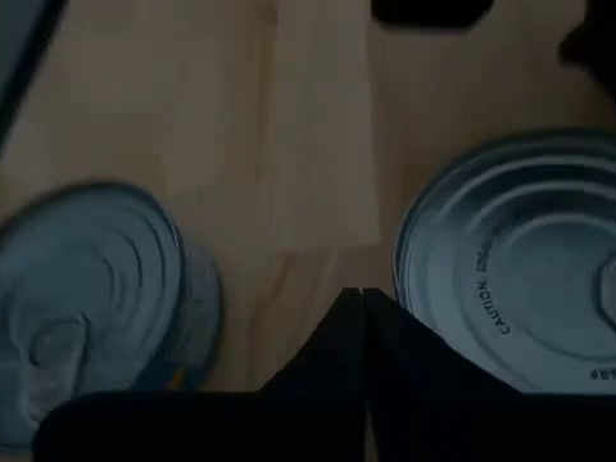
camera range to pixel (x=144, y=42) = 24.2 cm.
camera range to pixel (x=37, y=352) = 12.3 cm.
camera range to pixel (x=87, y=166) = 20.3 cm.
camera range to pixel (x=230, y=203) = 17.1 cm.
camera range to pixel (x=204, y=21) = 23.8 cm.
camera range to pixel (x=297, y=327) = 14.0 cm.
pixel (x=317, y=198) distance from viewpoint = 16.2 cm.
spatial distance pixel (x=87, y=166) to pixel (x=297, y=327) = 13.7 cm.
